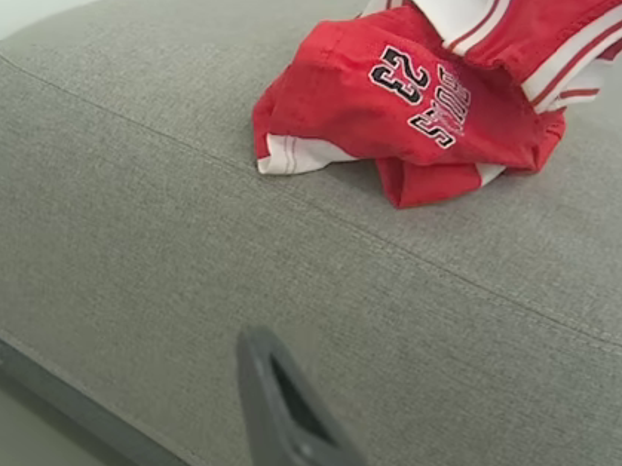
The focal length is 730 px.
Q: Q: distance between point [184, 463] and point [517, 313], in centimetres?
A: 23.7
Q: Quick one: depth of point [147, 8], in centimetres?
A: 58.0
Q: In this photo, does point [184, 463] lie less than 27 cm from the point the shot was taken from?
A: Nope.
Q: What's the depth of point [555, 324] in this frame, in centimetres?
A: 41.9
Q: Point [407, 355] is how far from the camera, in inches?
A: 16.5
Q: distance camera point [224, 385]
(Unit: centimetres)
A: 46.1
